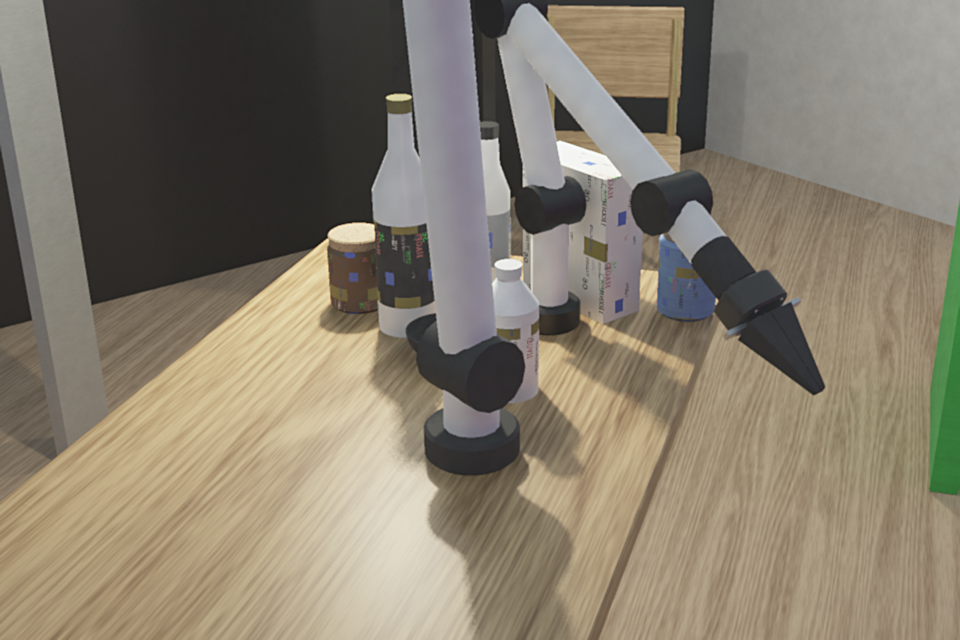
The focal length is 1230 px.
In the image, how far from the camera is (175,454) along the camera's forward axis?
131.1 cm

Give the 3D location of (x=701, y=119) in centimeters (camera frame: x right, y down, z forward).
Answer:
(93.7, -84.8, 520.5)

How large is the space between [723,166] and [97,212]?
2.537m

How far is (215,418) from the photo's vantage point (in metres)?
1.382

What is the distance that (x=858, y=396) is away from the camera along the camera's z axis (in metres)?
3.231

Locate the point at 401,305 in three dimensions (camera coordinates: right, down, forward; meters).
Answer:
(-0.099, -0.018, 1.549)

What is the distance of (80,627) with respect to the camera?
105.1 centimetres

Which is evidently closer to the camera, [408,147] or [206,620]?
[206,620]

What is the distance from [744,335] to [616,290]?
0.336 meters

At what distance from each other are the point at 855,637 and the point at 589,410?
1.243m

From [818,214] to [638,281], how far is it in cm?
309.2

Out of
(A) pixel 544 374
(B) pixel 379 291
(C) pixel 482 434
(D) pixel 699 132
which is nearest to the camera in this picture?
(C) pixel 482 434

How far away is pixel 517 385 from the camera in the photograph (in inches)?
49.44

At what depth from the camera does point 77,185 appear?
3694 mm

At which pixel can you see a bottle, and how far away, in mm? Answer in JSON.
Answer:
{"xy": [401, 227], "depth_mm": 1505}

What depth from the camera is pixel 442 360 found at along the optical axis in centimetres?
123.6

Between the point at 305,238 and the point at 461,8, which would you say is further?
the point at 305,238

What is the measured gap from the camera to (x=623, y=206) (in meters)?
1.546
